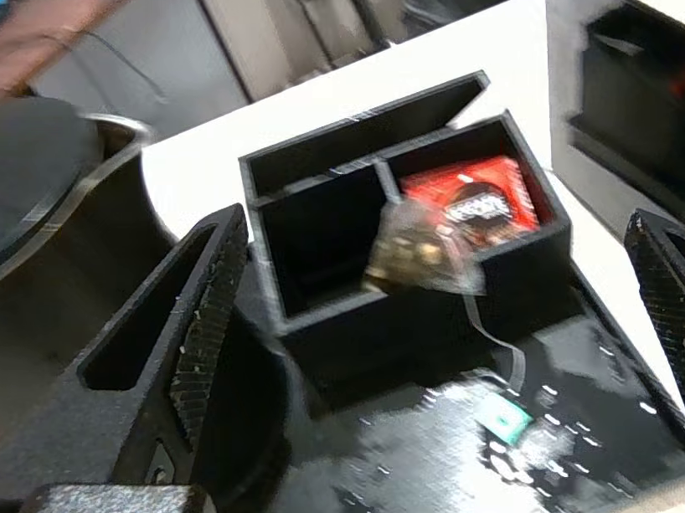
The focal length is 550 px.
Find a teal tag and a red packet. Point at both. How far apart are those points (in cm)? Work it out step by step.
Teal tag: at (503, 420), depth ≈ 27.4 cm
Red packet: at (481, 194), depth ≈ 31.7 cm
Difference in the image plane ≈ 11.9 cm
Depth difference = 31.7 − 27.4 = 4.3 cm
Straight-line distance = √(difference in the image plane² + depth difference²) = √(11.9² + 4.3²) = 12.7 cm
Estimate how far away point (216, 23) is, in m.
1.40
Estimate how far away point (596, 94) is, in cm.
29.7
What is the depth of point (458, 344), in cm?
31.0
